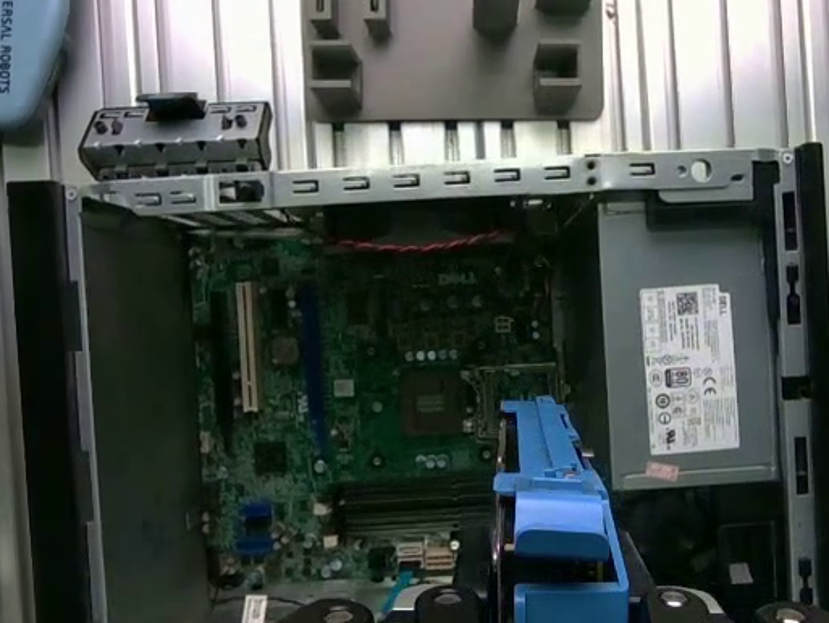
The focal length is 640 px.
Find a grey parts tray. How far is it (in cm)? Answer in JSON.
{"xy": [445, 15], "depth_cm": 44.7}
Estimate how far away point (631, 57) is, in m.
0.459
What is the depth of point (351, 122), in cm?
44.8
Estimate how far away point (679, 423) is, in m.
0.299
